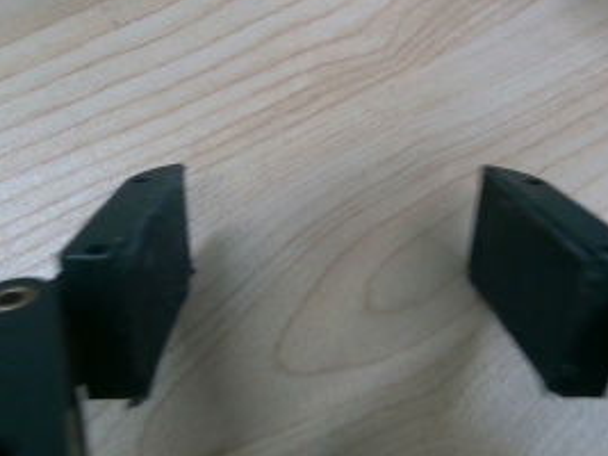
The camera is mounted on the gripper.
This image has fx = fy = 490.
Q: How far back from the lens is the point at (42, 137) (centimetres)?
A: It's roughly 11.6 cm from the lens.
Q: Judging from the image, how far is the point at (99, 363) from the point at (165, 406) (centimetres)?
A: That's roughly 2.7 cm.
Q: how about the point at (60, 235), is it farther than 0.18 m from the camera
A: nope
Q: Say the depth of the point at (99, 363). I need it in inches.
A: Around 2.7 in.
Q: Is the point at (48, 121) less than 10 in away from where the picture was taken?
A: yep
